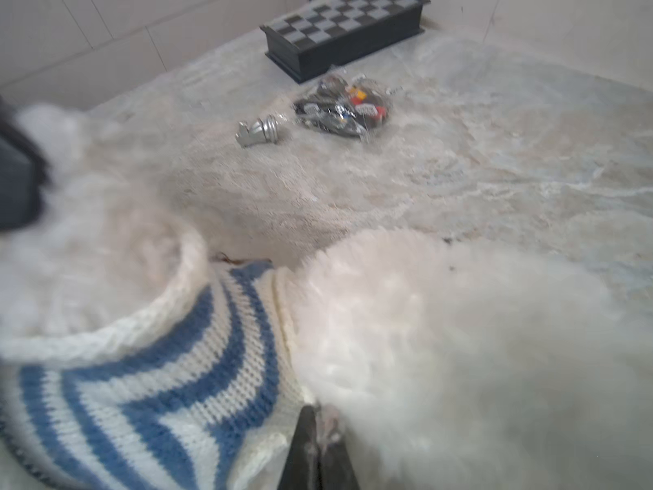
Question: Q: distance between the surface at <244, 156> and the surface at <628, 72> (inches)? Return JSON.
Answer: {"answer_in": 19.9}

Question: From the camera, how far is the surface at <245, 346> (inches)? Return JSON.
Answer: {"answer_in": 3.2}

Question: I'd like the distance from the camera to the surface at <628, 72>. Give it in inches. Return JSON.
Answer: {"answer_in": 15.7}

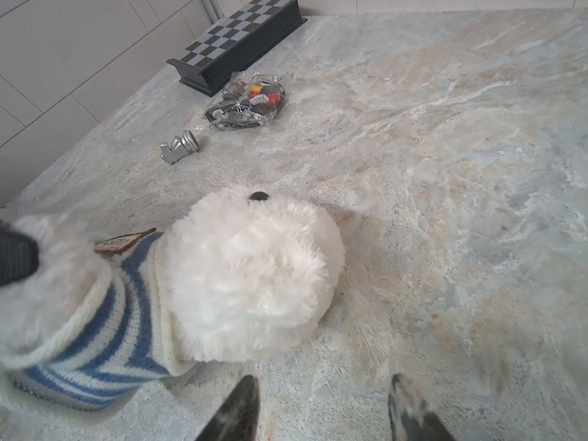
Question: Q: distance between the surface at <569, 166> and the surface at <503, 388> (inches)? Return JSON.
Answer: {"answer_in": 7.6}

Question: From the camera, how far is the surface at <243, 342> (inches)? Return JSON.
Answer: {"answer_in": 6.0}

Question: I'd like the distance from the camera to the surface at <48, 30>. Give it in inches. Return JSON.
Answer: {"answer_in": 22.0}

